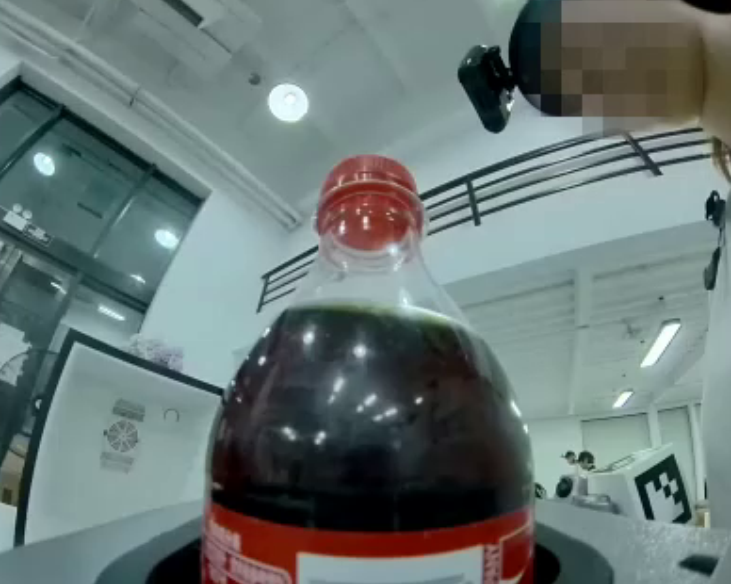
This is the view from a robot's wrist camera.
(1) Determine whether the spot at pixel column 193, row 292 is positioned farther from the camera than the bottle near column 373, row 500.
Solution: yes
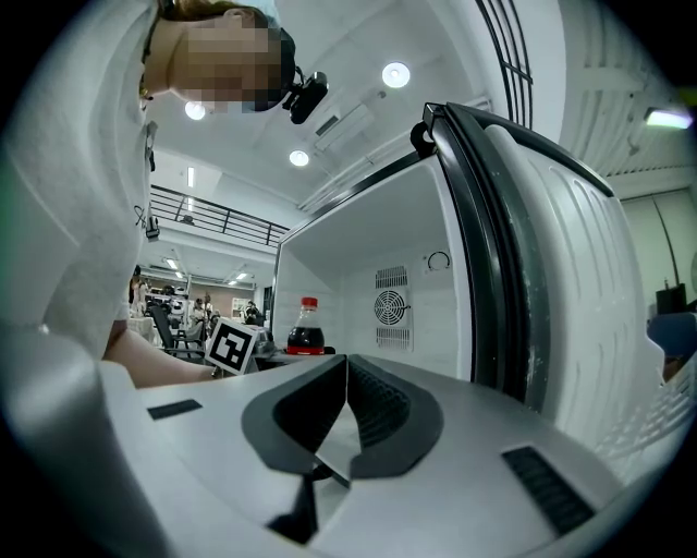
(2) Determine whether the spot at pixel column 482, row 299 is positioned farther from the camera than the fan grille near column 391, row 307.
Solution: no
